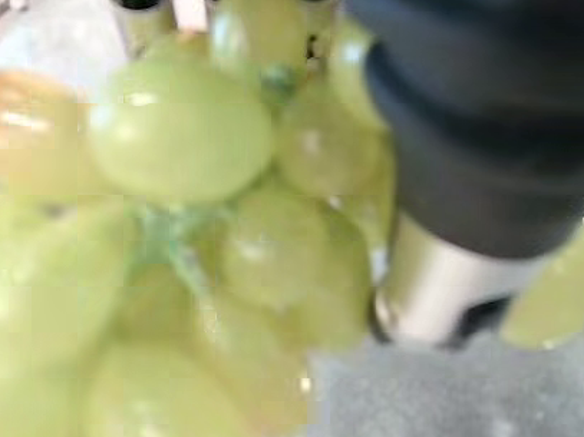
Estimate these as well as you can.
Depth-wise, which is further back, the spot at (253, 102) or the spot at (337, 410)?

The spot at (337, 410).

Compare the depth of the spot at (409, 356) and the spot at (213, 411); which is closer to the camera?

The spot at (213, 411).

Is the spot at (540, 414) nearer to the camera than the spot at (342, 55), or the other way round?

The spot at (342, 55).

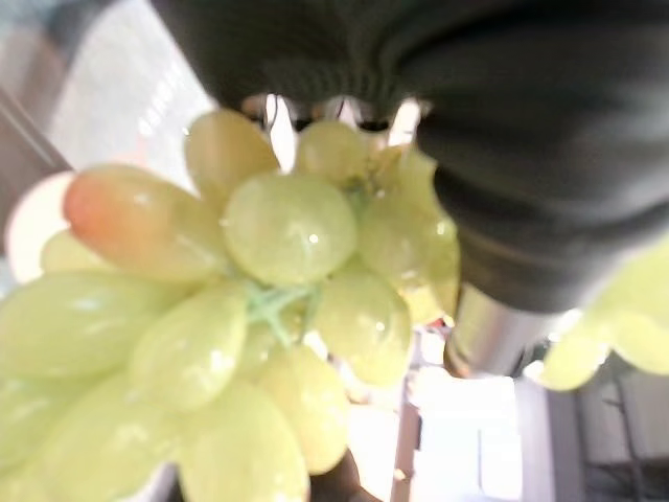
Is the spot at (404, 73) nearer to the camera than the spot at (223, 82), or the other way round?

The spot at (404, 73).

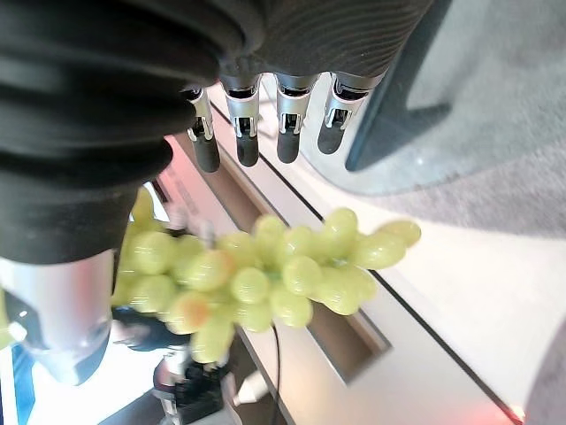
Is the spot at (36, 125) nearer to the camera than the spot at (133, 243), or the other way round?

The spot at (36, 125).

